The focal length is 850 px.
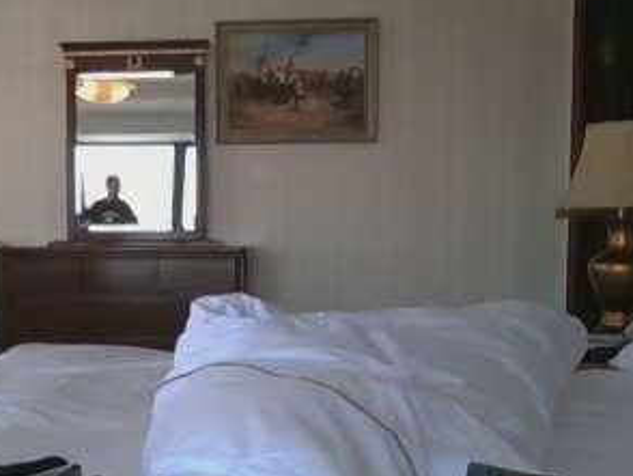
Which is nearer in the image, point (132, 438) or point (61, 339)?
point (132, 438)

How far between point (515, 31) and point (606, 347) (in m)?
2.152

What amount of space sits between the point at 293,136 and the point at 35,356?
234.4 cm

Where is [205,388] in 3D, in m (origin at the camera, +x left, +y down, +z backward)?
(0.129, 0.175, -0.969)

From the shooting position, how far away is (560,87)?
167.66 inches

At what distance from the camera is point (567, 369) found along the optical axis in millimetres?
1757

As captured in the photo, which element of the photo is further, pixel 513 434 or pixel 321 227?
pixel 321 227

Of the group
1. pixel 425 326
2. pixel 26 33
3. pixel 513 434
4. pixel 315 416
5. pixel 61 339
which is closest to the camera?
pixel 315 416

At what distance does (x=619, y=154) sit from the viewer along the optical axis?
290.1cm

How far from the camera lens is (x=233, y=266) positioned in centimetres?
375.7

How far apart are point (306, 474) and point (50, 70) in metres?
3.829

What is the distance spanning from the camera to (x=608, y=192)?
2.863 metres

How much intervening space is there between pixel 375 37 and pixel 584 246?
140.5 cm

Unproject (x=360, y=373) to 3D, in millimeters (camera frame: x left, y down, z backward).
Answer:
(-50, 160, -1001)

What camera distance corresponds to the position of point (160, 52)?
4.127m

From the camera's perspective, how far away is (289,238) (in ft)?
13.884

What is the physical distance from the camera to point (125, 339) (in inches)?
147.18

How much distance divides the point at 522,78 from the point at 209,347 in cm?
342.7

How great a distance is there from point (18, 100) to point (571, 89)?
2703mm

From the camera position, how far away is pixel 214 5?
4.207 metres

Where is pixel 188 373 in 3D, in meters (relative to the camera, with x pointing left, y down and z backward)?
(0.165, 0.174, -1.072)

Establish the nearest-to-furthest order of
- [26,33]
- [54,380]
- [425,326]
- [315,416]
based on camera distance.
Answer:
[315,416], [425,326], [54,380], [26,33]
